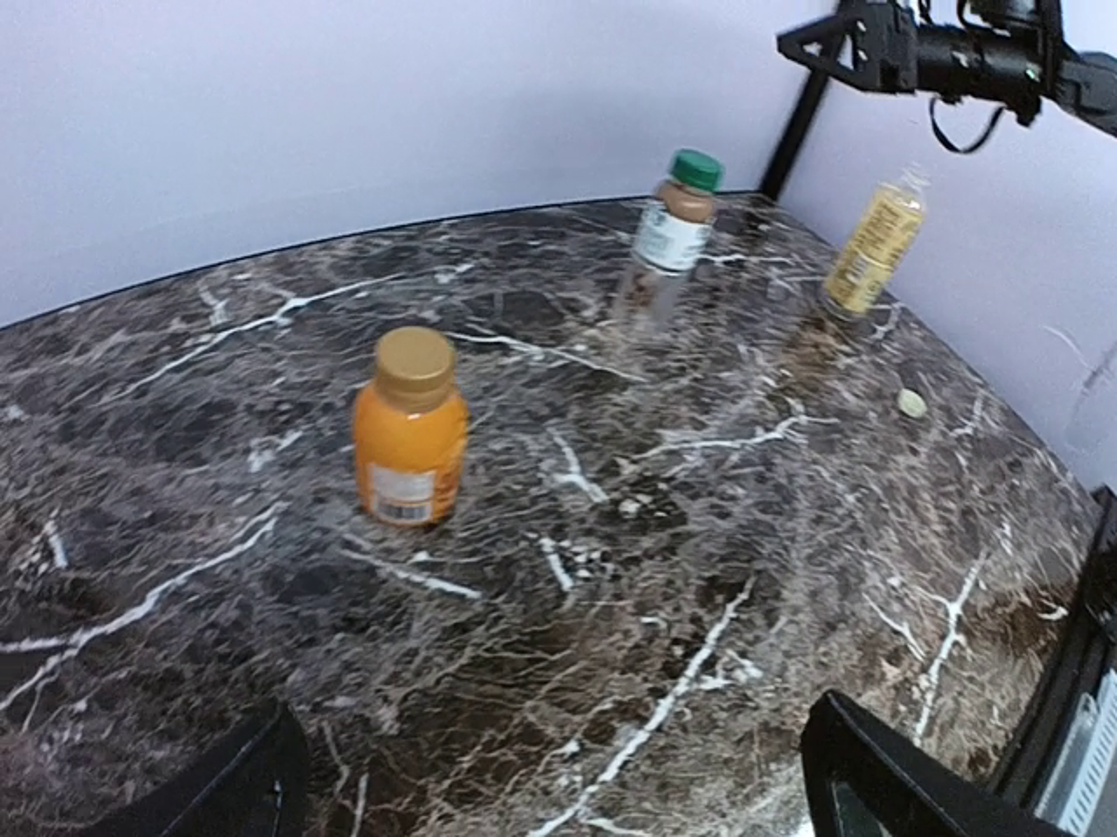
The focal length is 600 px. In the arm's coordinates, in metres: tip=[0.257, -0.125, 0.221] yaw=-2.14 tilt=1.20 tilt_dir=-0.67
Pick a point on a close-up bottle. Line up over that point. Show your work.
Close-up bottle: pixel (409, 417)
Spot straight below the gripper: (453, 830)
Offset right in the image ≈ -0.044 m
Offset up in the image ≈ 0.178 m
Image right, in the arm's axes = (cos(yaw), sin(yaw)) = (cos(-2.14), sin(-2.14)) = (-0.539, -0.842)
Image up, in the arm's axes = (-sin(yaw), cos(yaw)) = (0.842, -0.539)
Move = offset right * image right + offset up * image up = -0.044 * (-0.539, -0.842) + 0.178 * (0.842, -0.539) = (0.174, -0.059) m
Goal = tip + move = (0.257, -0.125) + (0.174, -0.059) = (0.431, -0.184) m
Length of the move = sqrt(0.174^2 + (-0.059)^2) = 0.184 m
Lined up before moving (within 0.02 m)? 0.184 >= 0.02, so no
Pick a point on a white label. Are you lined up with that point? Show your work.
White label: pixel (669, 243)
Spot straight below the gripper: (453, 830)
Offset right in the image ≈ 0.123 m
Offset up in the image ≈ 0.391 m
Image right, in the arm's axes = (cos(yaw), sin(yaw)) = (cos(-2.14), sin(-2.14)) = (-0.539, -0.842)
Image up, in the arm's axes = (-sin(yaw), cos(yaw)) = (0.842, -0.539)
Move = offset right * image right + offset up * image up = 0.123 * (-0.539, -0.842) + 0.391 * (0.842, -0.539) = (0.263, -0.314) m
Goal = tip + move = (0.257, -0.125) + (0.263, -0.314) = (0.520, -0.439) m
Length of the move = sqrt(0.263^2 + (-0.314)^2) = 0.410 m
Lined up (within 0.02 m)? 0.410 >= 0.02, so no
